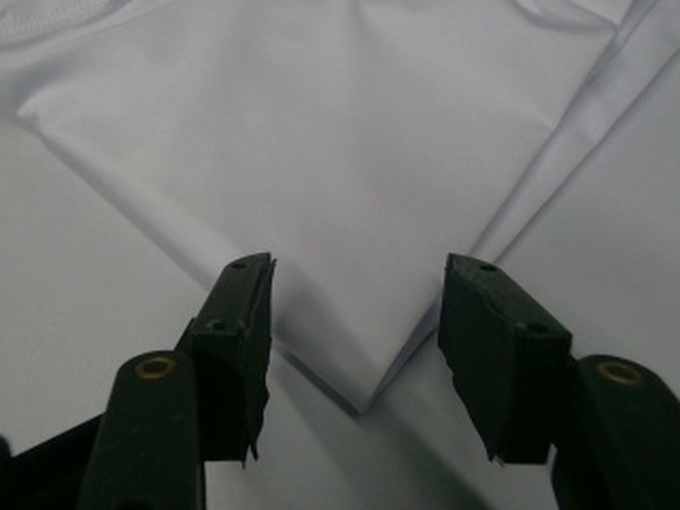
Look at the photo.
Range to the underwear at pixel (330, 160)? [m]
0.128 m
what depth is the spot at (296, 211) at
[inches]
4.2 in
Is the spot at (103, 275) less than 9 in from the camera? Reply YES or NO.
YES
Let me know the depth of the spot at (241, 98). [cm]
13.9 cm
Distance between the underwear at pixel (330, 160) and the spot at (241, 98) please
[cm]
3.6 cm
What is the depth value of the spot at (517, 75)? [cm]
13.8 cm
